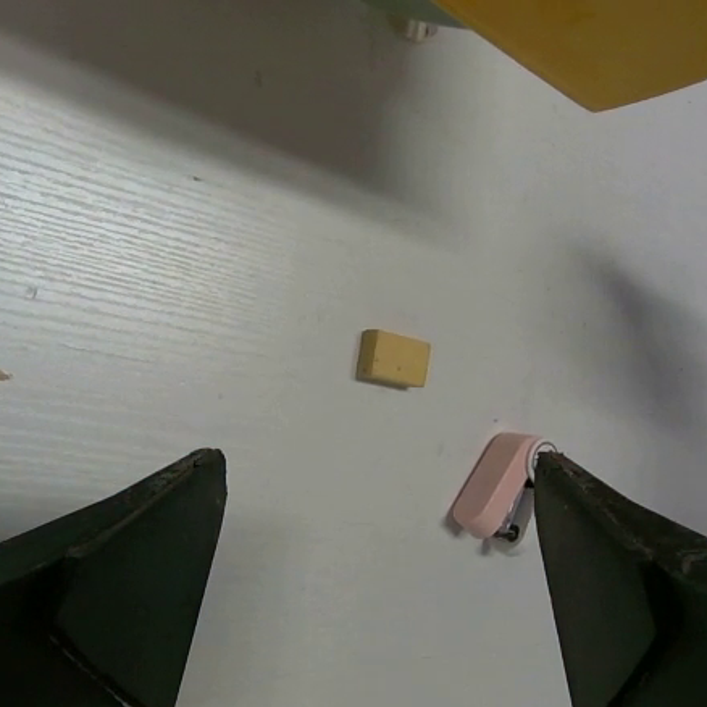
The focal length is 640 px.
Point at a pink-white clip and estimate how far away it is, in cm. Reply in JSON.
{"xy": [485, 509], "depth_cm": 32.2}
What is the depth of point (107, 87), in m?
0.23
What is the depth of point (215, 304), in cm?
25.3
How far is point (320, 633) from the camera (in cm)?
29.0
